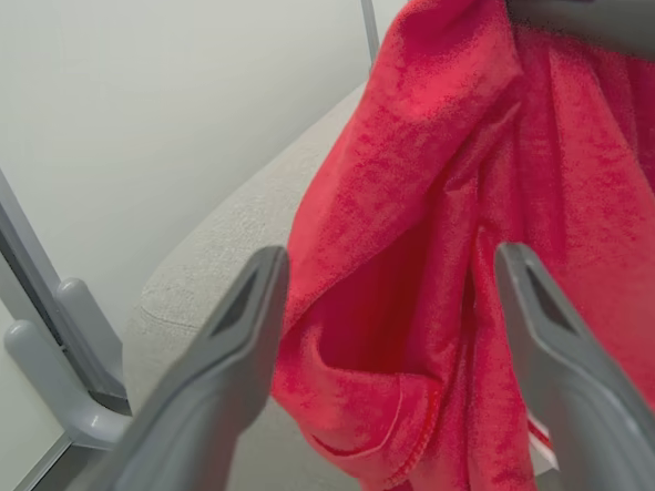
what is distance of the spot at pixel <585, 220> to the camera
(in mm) 149 millimetres.
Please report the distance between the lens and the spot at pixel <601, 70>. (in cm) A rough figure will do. 15 centimetres.
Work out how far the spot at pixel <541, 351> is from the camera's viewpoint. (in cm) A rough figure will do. 7 centimetres.
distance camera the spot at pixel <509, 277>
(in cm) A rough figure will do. 9 centimetres.
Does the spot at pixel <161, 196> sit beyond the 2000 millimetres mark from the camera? No.
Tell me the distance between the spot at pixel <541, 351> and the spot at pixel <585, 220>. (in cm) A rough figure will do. 9 centimetres.
